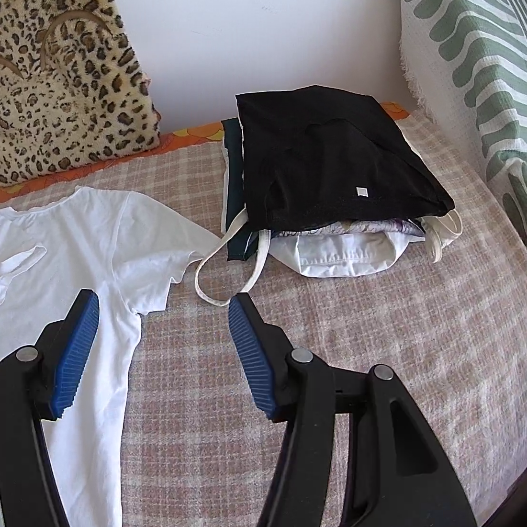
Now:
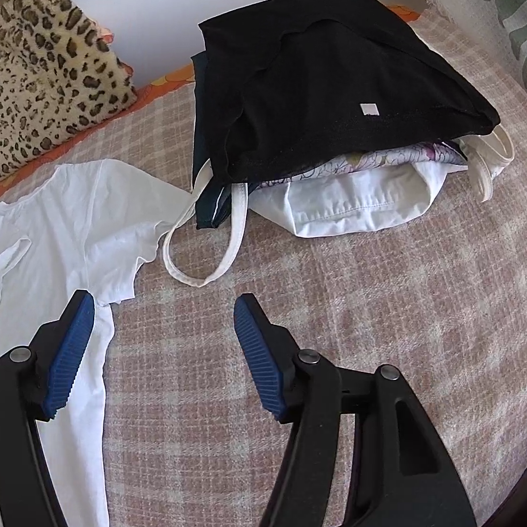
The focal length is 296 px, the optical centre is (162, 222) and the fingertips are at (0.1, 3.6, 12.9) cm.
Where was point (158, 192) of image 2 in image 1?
[186, 229]
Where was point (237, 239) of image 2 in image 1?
[258, 272]
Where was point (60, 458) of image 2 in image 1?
[73, 455]
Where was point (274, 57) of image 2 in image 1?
[300, 140]
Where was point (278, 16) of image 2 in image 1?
[305, 107]
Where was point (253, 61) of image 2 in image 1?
[284, 140]
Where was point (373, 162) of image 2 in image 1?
[359, 228]
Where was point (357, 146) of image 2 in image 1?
[351, 216]
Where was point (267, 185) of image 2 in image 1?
[283, 235]
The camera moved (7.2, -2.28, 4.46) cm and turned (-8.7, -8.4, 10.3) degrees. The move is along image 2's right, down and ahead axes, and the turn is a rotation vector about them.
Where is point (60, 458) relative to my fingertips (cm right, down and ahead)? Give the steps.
In image 1: (73, 455)
Lens distortion: too large to triangulate
Depth by eye ≈ 17.4 cm
Right of the camera ≈ -8.4 cm
Down from the camera ≈ 19.4 cm
From the fingertips = (right, down, depth) − fingertips = (-8.4, 19.4, 17.4) − (0.1, 3.6, 12.9) = (-8.5, 15.8, 4.5) cm
If I closed now, would that point be between the fingertips? no
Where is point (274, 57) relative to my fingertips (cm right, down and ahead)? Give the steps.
In image 1: (300, 140)
Lens distortion: noticeable, but triangulation still works here
Corrected for the turn = (300, 140) rotated by (8.7, 8.4, -10.3) degrees = (344, 48)
Disparity in x = 344 − 274 = 70 px
Pixels from centre = 344 − 162 = 182 px
Depth = (focal length × move right − pixels from centre × move ahead) / disparity = (296 × 7.2 − 182 × 4.46) / 70 = (2131.2 − 811.72) / 70 = 1319.48 / 70 = 18.8 cm
Right of the camera ≈ 8.6 cm
Down from the camera ≈ -12.6 cm
From the fingertips = (right, down, depth) − fingertips = (8.6, -12.6, 18.8) − (0.1, 3.6, 12.9) = (8.5, -16.2, 5.9) cm
If I closed now, would that point be between the fingertips? no
